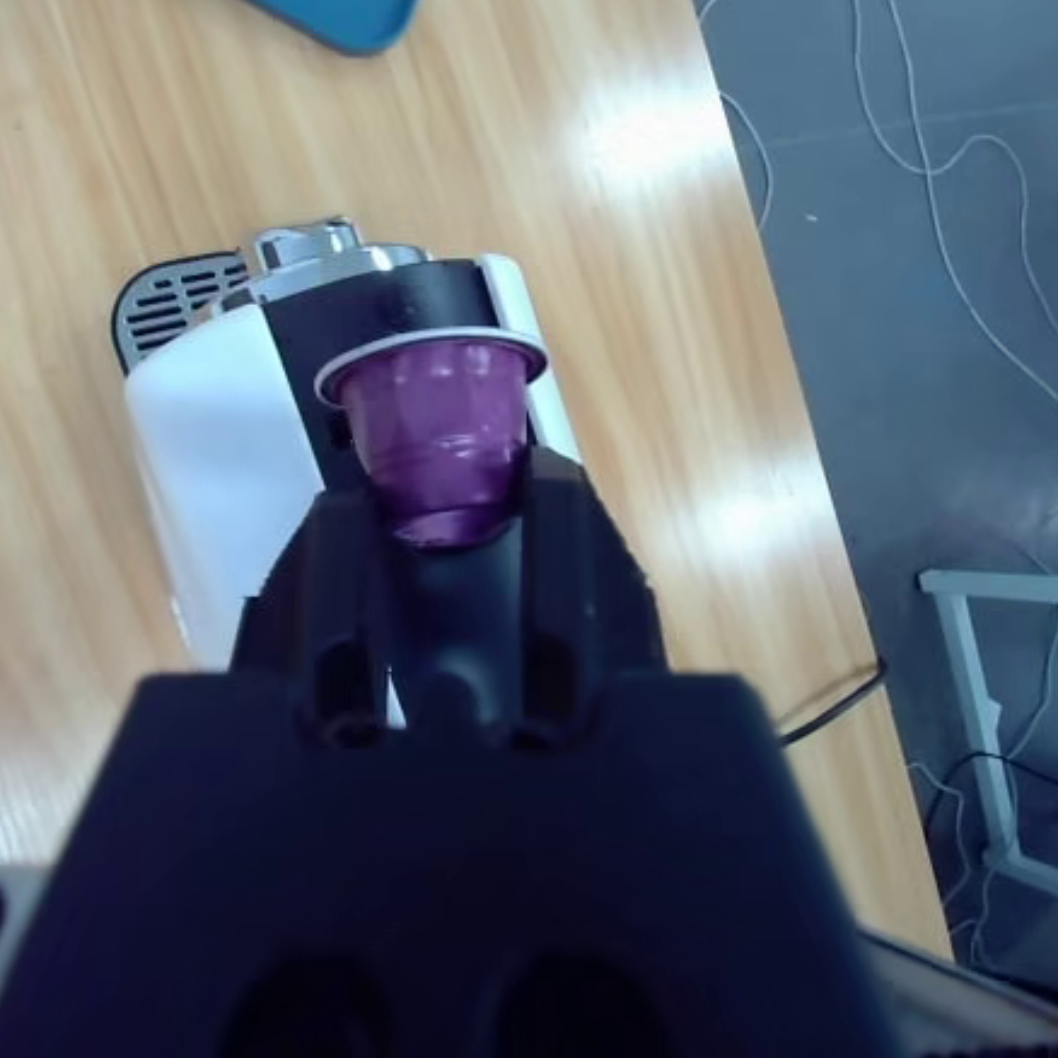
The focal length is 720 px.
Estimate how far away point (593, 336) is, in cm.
42.5
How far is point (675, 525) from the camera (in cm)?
44.2
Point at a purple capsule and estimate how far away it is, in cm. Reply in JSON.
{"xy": [431, 426], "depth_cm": 10.8}
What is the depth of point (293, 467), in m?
0.14
